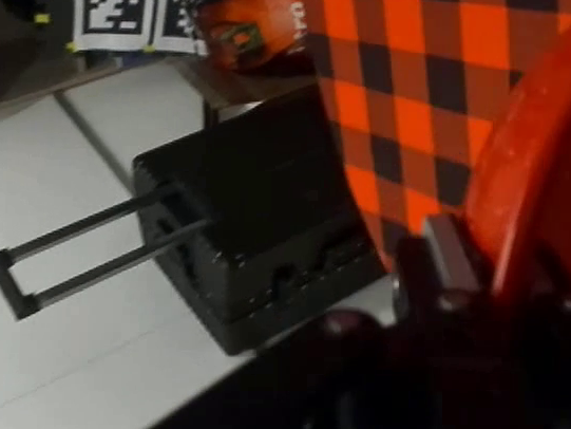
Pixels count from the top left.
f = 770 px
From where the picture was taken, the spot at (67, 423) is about 1.5 m away.
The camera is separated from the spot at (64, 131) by 2.3 m.
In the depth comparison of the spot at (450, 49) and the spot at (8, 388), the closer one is the spot at (450, 49).
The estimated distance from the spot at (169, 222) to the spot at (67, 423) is 0.4 m.
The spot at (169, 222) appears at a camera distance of 1.6 m.
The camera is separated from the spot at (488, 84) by 0.5 m.
